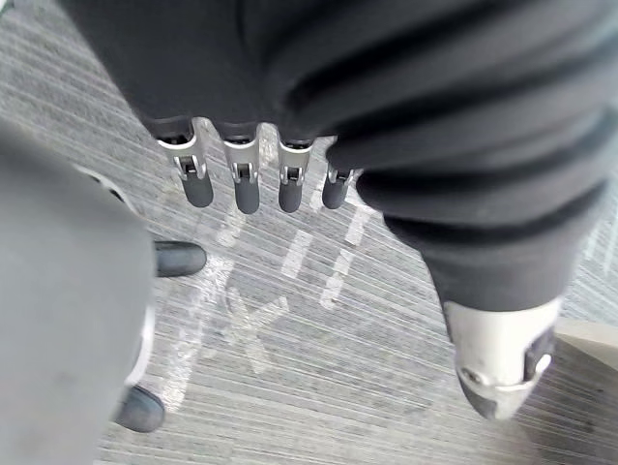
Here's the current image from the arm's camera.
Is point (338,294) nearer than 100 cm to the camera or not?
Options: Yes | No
Yes

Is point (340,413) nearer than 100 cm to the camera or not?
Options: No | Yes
Yes

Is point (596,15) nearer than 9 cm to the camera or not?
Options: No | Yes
Yes

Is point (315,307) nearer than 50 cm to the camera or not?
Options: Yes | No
No

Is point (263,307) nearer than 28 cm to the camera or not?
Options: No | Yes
No

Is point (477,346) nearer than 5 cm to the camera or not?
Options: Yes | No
No

